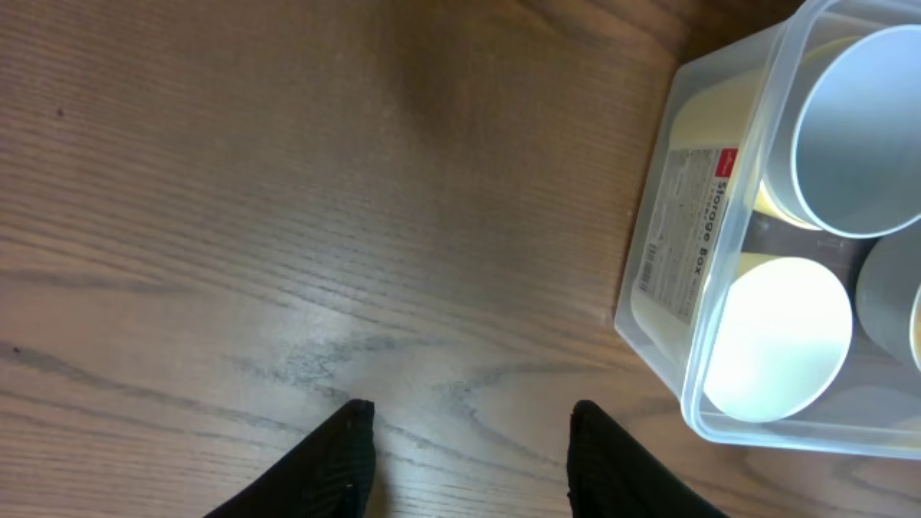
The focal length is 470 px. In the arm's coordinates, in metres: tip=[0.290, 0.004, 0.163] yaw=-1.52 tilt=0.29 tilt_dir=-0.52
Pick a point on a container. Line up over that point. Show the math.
Container: at (695, 279)
Spot straight below the gripper: (412, 259)
Gap right in the picture ≈ 0.116 m
Gap up in the picture ≈ 0.006 m (measured parallel to the ground, though from here the point appears below the landing spot)
Picture right, in the arm's axes = (cos(yaw), sin(yaw)) = (cos(-1.52), sin(-1.52)) = (0.051, -0.999)
Picture up, in the arm's axes = (-sin(yaw), cos(yaw)) = (0.999, 0.051)
Move = gap right * picture right + gap up * picture up = 0.116 * (0.051, -0.999) + 0.006 * (0.999, 0.051) = (0.012, -0.116) m
New position = tip + move = (0.290, 0.004) + (0.012, -0.116) = (0.302, -0.112) m
Distance to move = sqrt(0.012^2 + (-0.116)^2) = 0.117 m
Lined up to begin with (within 0.02 m)? 0.117 >= 0.02, so no
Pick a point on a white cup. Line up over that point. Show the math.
White cup: at (782, 346)
Spot straight below the gripper: (412, 259)
Gap right in the picture ≈ 0.160 m
Gap up in the picture ≈ -0.025 m
Picture right, in the arm's axes = (cos(yaw), sin(yaw)) = (cos(-1.52), sin(-1.52)) = (0.051, -0.999)
Picture up, in the arm's axes = (-sin(yaw), cos(yaw)) = (0.999, 0.051)
Move = gap right * picture right + gap up * picture up = 0.160 * (0.051, -0.999) + (-0.025) * (0.999, 0.051) = (-0.017, -0.161) m
New position = tip + move = (0.290, 0.004) + (-0.017, -0.161) = (0.273, -0.157) m
Distance to move = sqrt((-0.017)^2 + (-0.161)^2) = 0.162 m
Lined up to begin with (within 0.02 m)? 0.162 >= 0.02, so no
